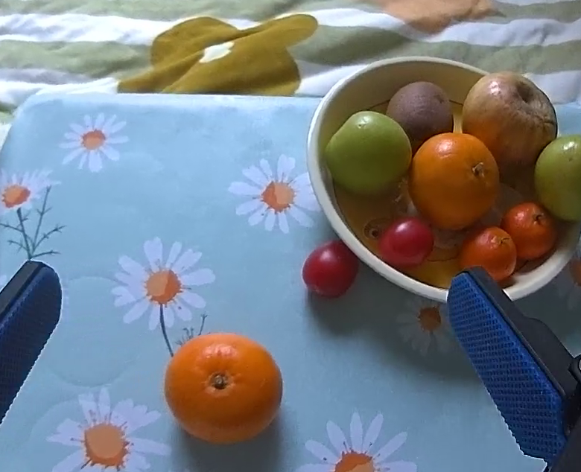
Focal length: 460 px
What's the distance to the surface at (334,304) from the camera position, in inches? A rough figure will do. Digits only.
11
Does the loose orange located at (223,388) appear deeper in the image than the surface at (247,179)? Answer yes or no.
No
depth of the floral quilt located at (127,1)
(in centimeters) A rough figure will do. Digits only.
69
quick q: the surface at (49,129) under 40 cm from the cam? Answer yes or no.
Yes
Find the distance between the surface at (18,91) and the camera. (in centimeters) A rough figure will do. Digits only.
59
